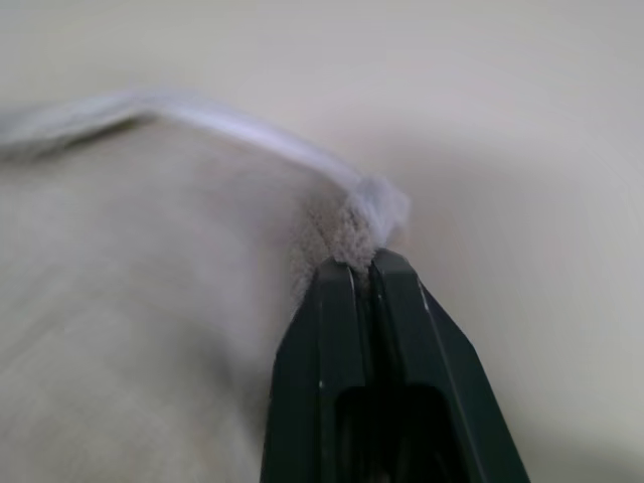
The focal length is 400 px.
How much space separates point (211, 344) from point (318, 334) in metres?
0.03

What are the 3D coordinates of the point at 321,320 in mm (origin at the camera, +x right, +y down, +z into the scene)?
(1, 13, 67)

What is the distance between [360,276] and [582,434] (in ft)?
0.21

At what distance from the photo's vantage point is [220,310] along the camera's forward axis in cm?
9.2

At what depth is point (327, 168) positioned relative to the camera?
11.4cm

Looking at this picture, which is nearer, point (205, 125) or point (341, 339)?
point (341, 339)

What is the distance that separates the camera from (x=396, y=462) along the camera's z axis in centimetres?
6.3

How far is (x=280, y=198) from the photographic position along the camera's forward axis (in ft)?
0.36

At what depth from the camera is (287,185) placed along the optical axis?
0.11 meters

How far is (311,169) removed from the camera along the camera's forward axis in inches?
4.50

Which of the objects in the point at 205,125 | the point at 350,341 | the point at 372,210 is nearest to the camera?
the point at 350,341

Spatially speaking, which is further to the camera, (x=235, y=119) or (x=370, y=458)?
(x=235, y=119)

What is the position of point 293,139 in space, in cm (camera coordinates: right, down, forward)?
(-0.8, -3.1, 12.4)

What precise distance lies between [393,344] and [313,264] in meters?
0.04

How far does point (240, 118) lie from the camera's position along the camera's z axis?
0.13 m

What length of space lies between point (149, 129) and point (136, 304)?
6.3 cm

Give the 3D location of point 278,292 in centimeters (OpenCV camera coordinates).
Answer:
(-1.0, 1.2, 9.5)

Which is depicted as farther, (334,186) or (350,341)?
(334,186)

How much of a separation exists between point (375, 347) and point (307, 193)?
5.3 cm

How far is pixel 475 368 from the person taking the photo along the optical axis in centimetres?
6.1

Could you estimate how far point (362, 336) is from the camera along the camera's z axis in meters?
0.07

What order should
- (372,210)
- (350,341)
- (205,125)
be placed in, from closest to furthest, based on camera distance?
(350,341) < (372,210) < (205,125)

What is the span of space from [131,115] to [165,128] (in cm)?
1.3
